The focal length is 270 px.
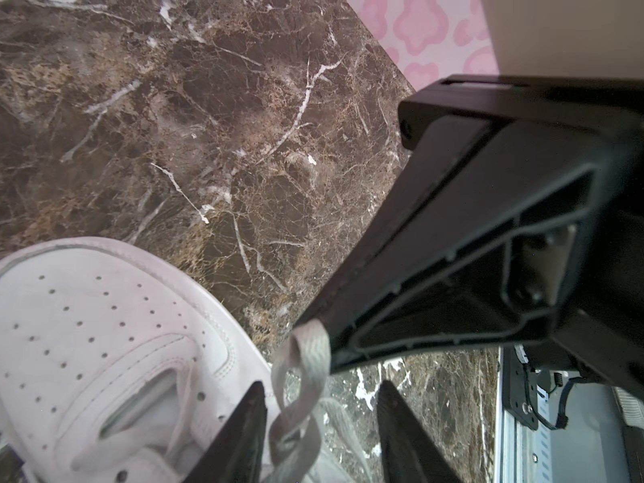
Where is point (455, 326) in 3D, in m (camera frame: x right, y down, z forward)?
(0.042, 0.025, 0.086)

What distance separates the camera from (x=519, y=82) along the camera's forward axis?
0.271 ft

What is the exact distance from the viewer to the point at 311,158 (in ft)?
0.94

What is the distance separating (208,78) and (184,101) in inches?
1.45

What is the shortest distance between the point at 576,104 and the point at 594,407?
0.70 m

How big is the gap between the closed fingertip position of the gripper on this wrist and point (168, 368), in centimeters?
6.4

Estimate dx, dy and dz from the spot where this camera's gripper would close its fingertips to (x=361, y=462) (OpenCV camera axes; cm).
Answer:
(3.3, 11.5, 12.3)

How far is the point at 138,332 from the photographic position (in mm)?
115

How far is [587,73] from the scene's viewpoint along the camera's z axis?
0.227ft

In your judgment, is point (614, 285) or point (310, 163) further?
point (310, 163)

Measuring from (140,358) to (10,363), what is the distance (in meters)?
0.04

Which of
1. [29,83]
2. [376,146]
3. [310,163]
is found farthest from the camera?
[376,146]

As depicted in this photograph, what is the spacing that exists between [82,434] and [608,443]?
773 millimetres

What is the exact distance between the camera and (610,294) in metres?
0.07

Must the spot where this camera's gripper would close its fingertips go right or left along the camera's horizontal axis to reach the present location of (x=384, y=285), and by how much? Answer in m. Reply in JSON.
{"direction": "right", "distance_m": 0.017}

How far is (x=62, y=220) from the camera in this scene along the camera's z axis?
159 mm

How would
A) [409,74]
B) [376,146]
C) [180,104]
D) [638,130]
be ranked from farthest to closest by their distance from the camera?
1. [409,74]
2. [376,146]
3. [180,104]
4. [638,130]

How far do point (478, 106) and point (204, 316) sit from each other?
149 mm

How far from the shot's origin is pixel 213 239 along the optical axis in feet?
0.67

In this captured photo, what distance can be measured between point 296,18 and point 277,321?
0.35m

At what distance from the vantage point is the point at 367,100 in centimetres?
37.7

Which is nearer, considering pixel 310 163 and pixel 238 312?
pixel 238 312

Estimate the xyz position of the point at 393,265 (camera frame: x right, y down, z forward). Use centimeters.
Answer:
(1.8, 0.6, 6.9)

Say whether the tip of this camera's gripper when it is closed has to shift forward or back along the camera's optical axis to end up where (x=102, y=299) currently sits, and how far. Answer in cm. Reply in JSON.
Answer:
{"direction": "forward", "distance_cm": 2.1}

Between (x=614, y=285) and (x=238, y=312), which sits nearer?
(x=614, y=285)

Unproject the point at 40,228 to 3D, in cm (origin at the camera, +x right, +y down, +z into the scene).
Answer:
(-16.1, -0.7, 15.3)

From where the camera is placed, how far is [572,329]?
0.271ft
